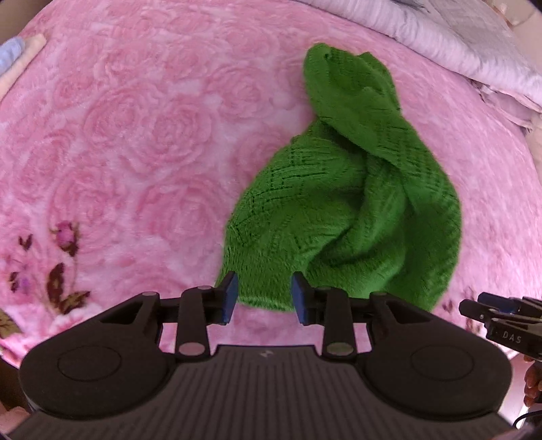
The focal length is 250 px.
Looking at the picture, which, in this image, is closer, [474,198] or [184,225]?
[184,225]

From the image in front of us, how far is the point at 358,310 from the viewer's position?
0.294 feet

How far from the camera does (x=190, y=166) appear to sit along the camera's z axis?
29.0 centimetres

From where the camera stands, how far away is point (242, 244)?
246 mm

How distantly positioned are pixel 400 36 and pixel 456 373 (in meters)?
0.744

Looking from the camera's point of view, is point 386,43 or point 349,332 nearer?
point 349,332

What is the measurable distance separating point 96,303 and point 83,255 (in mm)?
56

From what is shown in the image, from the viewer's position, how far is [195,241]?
262mm

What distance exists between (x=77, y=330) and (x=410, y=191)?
338mm

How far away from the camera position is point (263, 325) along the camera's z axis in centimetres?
24.9

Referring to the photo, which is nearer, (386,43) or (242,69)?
(242,69)

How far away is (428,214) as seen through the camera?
27.5 centimetres

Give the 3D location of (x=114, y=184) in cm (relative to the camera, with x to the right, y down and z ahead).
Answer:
(-17.9, -3.9, 26.1)

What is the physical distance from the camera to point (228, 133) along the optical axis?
1.037ft

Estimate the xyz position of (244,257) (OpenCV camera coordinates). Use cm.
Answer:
(-2.0, 3.8, 23.8)

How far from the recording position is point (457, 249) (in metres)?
0.249

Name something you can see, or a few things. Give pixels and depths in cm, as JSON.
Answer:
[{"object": "green knitted sweater", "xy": [342, 206], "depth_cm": 27.2}, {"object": "pink rose-patterned blanket", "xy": [135, 142], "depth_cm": 28.4}]

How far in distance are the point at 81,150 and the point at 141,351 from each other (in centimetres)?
32.2
